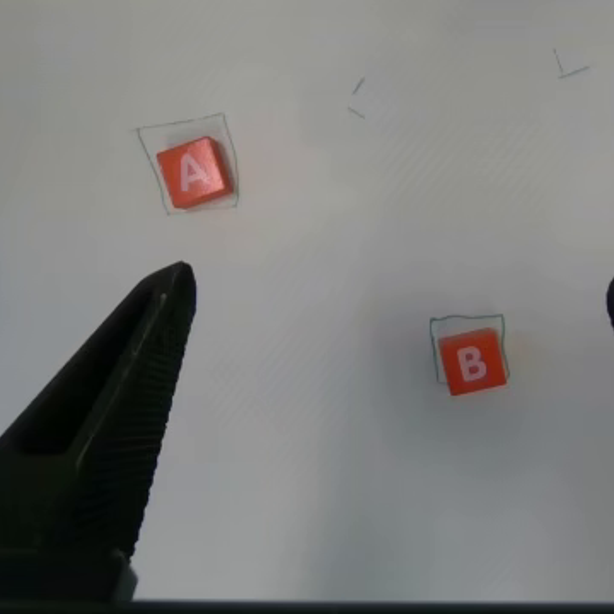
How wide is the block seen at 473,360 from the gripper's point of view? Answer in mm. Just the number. 31
